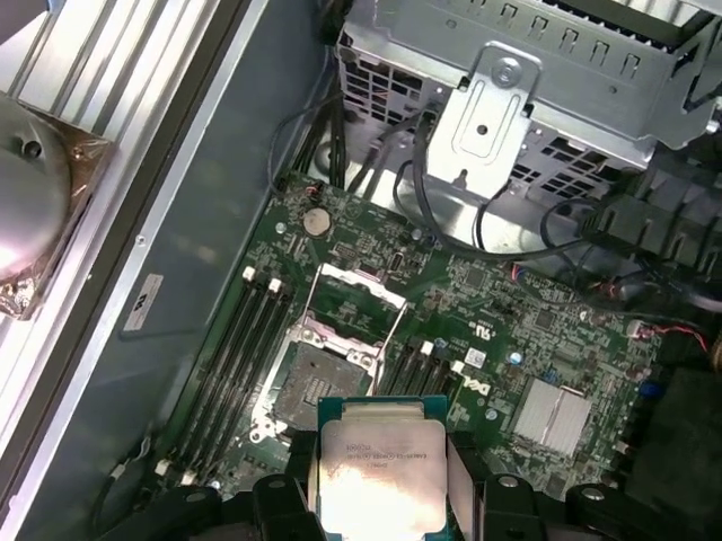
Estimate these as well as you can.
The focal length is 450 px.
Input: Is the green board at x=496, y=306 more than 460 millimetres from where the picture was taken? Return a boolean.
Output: False
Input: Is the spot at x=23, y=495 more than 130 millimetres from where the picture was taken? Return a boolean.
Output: True
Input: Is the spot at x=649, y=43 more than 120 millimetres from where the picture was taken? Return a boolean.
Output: True
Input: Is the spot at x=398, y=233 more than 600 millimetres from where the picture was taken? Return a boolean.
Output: False
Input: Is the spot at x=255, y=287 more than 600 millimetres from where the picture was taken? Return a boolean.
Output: False
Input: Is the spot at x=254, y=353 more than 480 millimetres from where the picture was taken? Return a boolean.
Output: False
